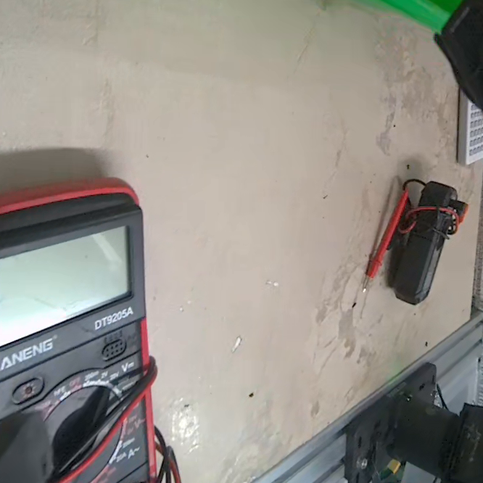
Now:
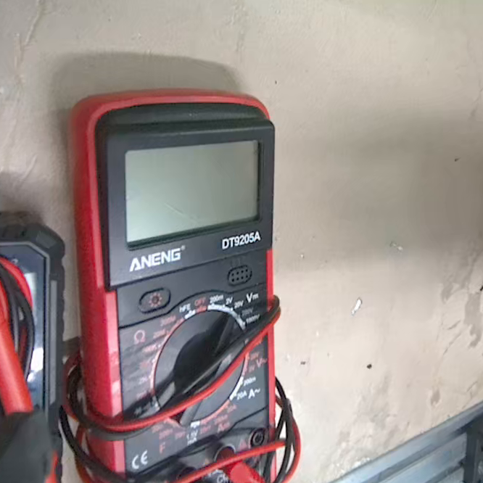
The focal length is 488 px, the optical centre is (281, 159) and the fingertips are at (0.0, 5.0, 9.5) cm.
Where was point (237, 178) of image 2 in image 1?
[107, 262]
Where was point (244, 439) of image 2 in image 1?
out of view
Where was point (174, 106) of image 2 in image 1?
[38, 208]
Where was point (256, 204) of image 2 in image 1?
[127, 282]
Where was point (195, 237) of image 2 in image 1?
[66, 325]
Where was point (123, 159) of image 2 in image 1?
out of view
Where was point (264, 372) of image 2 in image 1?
[142, 431]
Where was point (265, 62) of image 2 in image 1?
[135, 139]
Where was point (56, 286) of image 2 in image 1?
out of view
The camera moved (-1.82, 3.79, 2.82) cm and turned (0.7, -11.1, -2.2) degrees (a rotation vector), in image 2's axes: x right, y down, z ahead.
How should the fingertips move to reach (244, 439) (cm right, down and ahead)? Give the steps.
In image 1: out of view, so can't triangulate
Depth ≈ 22.2 cm
Right of the camera ≈ -1.6 cm
Down from the camera ≈ 11.9 cm
Offset = (right, down, depth) - fingertips = (-1.6, 11.9, 22.2) - (0.0, 5.0, 9.5) = (-1.6, 6.9, 12.7) cm
Is that point where the fingertips would close? no
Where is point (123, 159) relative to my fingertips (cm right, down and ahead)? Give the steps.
In image 1: out of view, so can't triangulate
Depth ≈ 17.5 cm
Right of the camera = (x - centre x) × depth / focal length = (123 - 281) × 17.5 / 488 = -5.7 cm
Down from the camera = (y - centre y) × depth / focal length = (159 - 159) × 17.5 / 488 = 0.0 cm
Offset = (right, down, depth) - fingertips = (-5.7, 0.0, 17.5) - (0.0, 5.0, 9.5) = (-5.7, -5.0, 8.0) cm
Is that point where the fingertips would close? no
